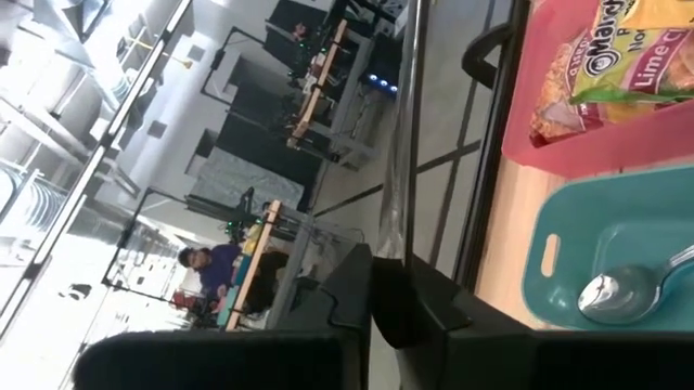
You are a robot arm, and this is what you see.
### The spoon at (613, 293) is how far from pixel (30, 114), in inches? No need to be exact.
About 152 inches.

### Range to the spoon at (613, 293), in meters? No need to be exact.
Close to 0.23 meters.

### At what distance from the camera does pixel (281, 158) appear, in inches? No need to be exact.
Around 156 inches.

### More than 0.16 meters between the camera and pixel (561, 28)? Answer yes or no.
Yes

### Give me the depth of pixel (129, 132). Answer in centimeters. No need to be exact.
Approximately 355 centimeters.

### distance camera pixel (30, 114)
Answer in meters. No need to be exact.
Maybe 2.83 meters.

